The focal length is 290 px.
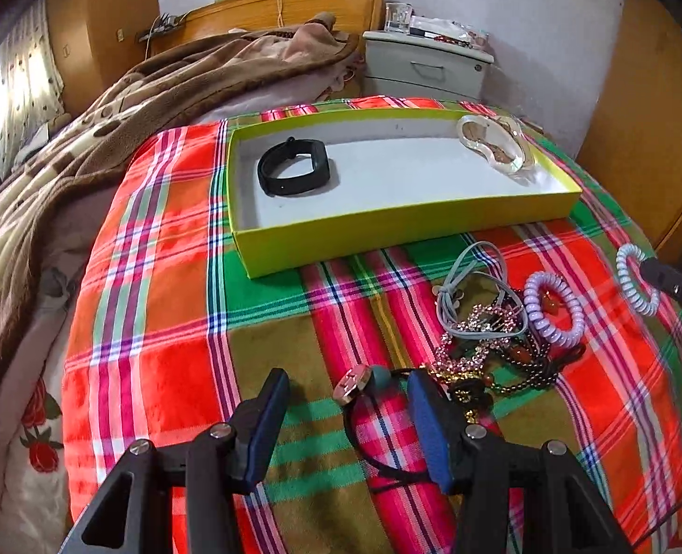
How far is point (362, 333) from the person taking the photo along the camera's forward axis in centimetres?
13.5

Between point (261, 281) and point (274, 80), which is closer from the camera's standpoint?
point (261, 281)

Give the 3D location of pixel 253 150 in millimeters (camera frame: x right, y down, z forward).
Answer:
(-79, -115, 233)

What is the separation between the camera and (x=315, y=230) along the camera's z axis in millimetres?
140

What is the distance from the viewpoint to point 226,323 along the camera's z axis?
0.135 metres

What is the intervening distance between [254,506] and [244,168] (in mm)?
232

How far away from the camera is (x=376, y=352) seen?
5.12 inches

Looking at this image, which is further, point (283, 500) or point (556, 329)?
point (556, 329)

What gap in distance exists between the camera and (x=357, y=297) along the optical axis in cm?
14.6

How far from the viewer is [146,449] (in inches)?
2.31

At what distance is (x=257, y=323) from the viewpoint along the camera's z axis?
0.136 m

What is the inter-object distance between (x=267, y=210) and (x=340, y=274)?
7.4 centimetres

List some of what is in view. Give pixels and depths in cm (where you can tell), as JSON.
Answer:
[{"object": "round metal charm", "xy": [352, 387], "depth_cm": 10.6}, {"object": "yellow-green box", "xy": [398, 223], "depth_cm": 15.3}, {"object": "brown blanket", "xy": [118, 134]}, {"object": "black wristband", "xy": [296, 167], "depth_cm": 22.4}]

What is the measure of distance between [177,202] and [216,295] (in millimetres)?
111

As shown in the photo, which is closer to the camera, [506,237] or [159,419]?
[159,419]

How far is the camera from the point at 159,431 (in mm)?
99

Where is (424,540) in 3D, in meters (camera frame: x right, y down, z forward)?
(0.034, 0.106, 0.076)

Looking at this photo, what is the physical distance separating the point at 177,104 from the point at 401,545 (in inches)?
23.93
